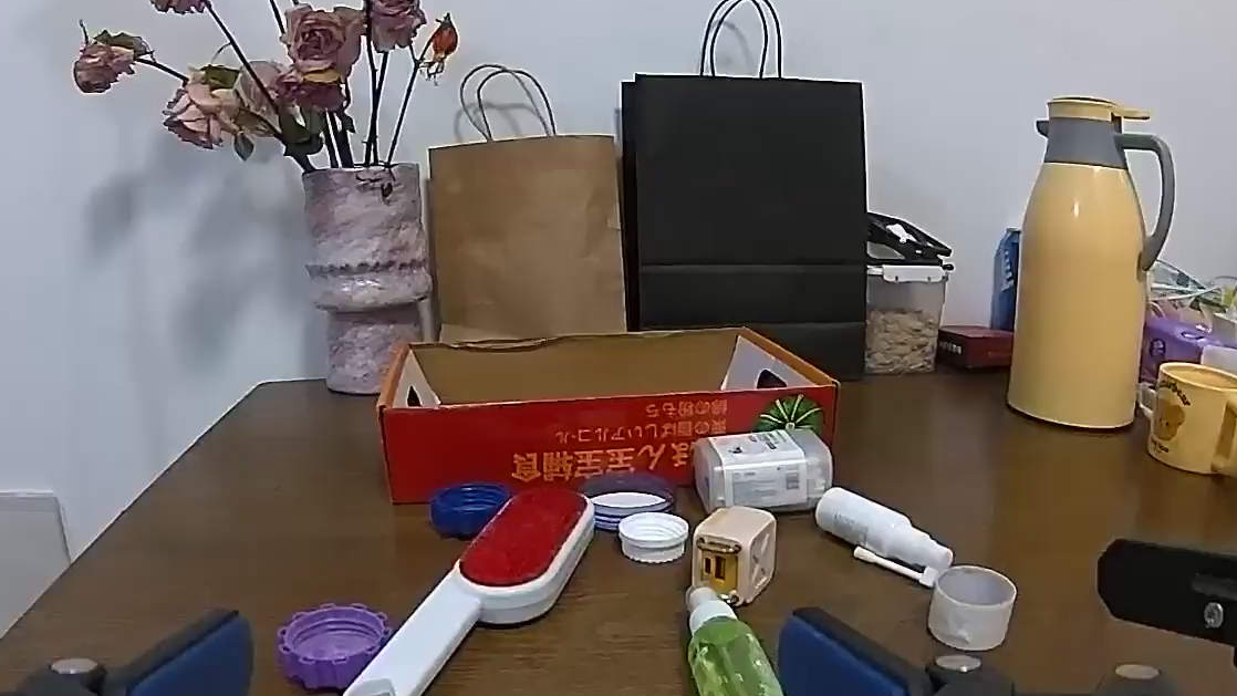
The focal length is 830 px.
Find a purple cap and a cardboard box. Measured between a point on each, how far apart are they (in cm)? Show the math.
Purple cap: at (329, 644), depth ≈ 37.2 cm
Cardboard box: at (555, 409), depth ≈ 55.7 cm
Difference across the image ≈ 15.9 cm
Depth difference = 55.7 - 37.2 = 18.5 cm
Straight-line distance = sqrt(difference across the image^2 + depth difference^2) = sqrt(15.9^2 + 18.5^2) = 24.4 cm
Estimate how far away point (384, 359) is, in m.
0.861
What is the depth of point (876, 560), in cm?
44.5
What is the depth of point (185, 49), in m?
0.867
